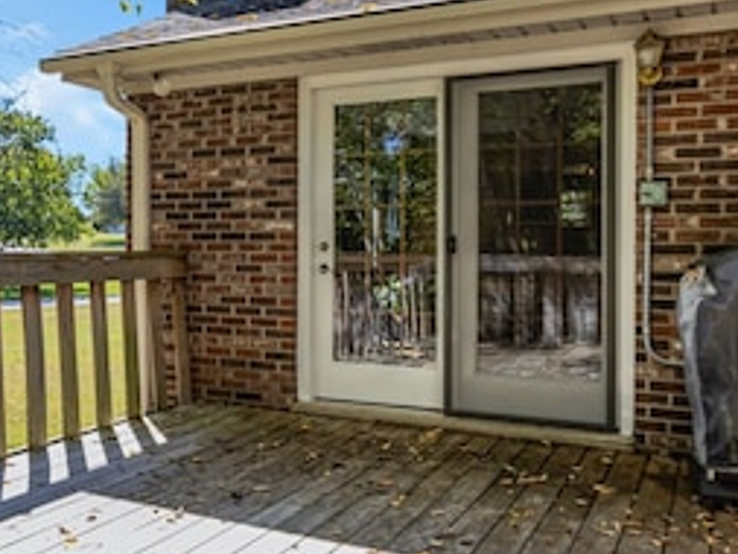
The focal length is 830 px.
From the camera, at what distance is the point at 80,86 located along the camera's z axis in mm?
5292

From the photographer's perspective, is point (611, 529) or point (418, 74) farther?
point (418, 74)

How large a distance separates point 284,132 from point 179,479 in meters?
2.38

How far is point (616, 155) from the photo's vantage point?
183 inches

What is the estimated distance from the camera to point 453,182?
193 inches

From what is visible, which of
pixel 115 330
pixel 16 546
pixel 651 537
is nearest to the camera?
pixel 16 546

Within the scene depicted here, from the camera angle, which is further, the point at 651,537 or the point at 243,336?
the point at 243,336

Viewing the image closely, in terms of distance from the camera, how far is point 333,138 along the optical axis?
5.20 metres

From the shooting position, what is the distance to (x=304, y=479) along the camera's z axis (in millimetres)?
3818

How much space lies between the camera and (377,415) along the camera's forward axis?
5097mm

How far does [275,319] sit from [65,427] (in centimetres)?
155

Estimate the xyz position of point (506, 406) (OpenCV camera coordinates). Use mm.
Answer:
(709, 722, 4916)

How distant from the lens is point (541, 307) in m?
4.84

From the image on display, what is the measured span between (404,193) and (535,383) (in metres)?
1.29

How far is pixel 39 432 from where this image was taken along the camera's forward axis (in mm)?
4017

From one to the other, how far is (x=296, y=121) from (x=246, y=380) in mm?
1683

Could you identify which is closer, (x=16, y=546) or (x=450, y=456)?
(x=16, y=546)

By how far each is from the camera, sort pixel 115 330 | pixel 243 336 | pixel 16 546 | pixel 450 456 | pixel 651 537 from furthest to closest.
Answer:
1. pixel 115 330
2. pixel 243 336
3. pixel 450 456
4. pixel 651 537
5. pixel 16 546

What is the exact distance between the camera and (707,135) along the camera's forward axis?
4492mm

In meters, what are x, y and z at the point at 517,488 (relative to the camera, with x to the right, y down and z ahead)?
(0.60, 0.92, 3.85)

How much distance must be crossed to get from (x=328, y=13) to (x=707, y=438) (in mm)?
2727

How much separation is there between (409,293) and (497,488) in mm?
1504

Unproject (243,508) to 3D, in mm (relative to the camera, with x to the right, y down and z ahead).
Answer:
(-524, 942, 3358)
